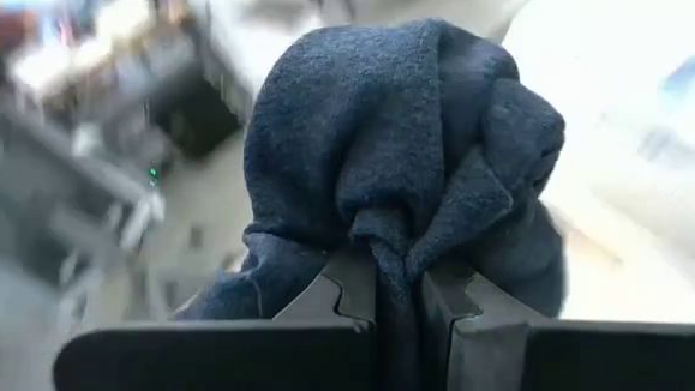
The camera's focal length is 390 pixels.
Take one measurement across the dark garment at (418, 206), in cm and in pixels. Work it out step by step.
Real span ≈ 9.5 cm
Edges: (246, 147), (561, 256)
Apparent span = √((561 − 246)² + (256 − 147)²) = 333 px
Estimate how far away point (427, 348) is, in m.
0.069
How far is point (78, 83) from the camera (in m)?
2.311
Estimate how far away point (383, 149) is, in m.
0.093
